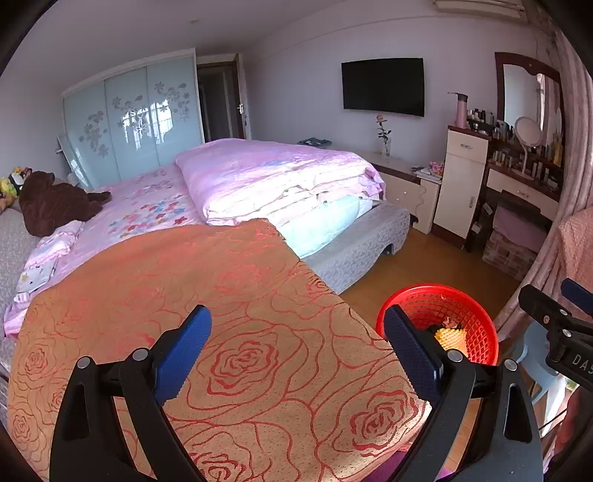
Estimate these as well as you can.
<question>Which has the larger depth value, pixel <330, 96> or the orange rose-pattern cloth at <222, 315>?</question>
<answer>I'd go with pixel <330, 96>.</answer>
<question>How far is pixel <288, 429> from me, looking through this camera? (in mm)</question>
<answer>Maybe 145 mm.</answer>
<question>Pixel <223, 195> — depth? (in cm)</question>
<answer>It's 70.1 cm away.</answer>
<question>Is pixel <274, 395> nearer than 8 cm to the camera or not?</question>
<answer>Nope.</answer>
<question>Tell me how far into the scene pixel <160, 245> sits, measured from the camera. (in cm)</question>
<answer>The camera is 40.9 cm from pixel <160, 245>.</answer>
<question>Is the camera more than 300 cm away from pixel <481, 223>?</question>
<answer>Nope.</answer>
